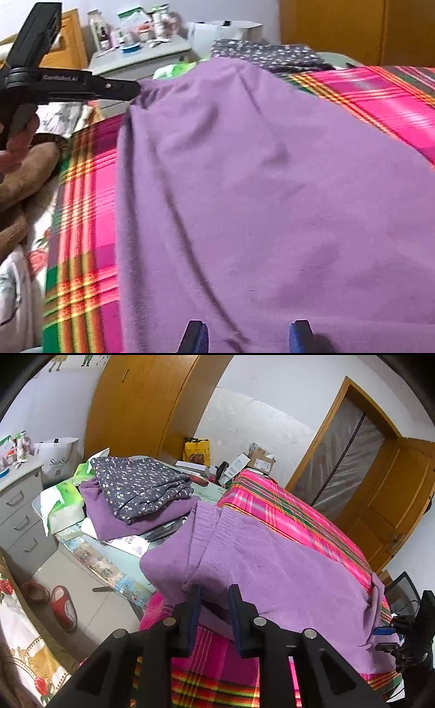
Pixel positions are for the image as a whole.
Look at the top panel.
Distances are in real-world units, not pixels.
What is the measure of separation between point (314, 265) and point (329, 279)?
0.038 ft

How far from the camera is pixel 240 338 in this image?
0.445 feet

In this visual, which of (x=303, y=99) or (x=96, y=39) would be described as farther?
(x=96, y=39)

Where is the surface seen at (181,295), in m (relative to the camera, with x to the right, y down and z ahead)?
(-0.020, 0.064, 0.163)

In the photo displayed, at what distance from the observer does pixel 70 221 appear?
236 millimetres

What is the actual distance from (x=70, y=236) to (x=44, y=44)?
207 millimetres

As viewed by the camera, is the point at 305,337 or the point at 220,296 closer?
the point at 305,337

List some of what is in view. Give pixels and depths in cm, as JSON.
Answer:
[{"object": "purple garment", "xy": [305, 202], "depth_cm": 20.4}]

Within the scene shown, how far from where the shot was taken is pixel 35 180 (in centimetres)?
76.2

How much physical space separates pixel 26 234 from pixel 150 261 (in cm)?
64.9

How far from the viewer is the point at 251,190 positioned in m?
0.22

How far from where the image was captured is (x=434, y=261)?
0.14 m

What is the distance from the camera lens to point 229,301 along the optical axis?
0.15 metres

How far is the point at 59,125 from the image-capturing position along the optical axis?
3.315 ft

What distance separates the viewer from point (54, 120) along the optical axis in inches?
40.05

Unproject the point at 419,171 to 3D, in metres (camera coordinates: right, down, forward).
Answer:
(0.141, -0.010, 0.193)

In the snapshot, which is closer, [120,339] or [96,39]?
[120,339]

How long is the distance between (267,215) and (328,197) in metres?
0.04
